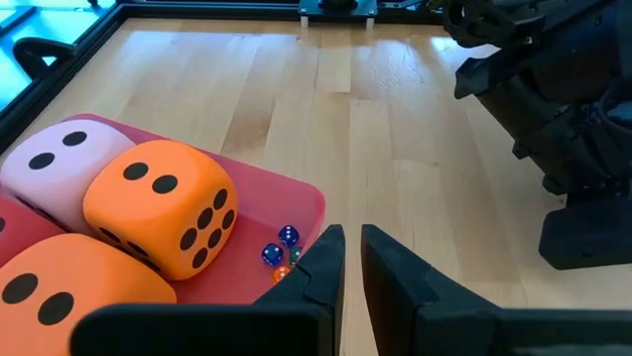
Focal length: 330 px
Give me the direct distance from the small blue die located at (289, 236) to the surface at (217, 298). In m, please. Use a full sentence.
The estimated distance from the surface at (217, 298) to the small blue die located at (289, 236) is 0.073 meters.
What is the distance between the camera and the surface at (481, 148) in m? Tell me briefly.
The surface at (481, 148) is at a depth of 0.358 meters.
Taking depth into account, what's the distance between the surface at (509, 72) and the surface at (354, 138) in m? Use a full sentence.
The distance separating the surface at (509, 72) and the surface at (354, 138) is roughly 0.168 meters.
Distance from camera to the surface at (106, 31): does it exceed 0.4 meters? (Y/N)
Y
